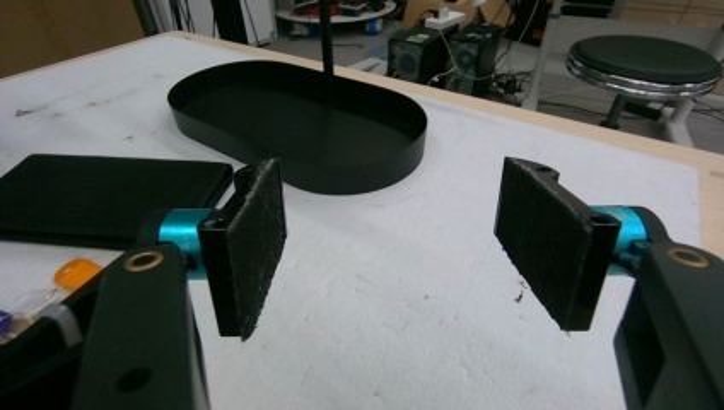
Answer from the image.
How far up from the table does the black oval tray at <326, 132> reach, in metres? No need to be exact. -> 0.03 metres
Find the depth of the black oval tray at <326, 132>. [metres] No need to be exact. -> 0.39 metres
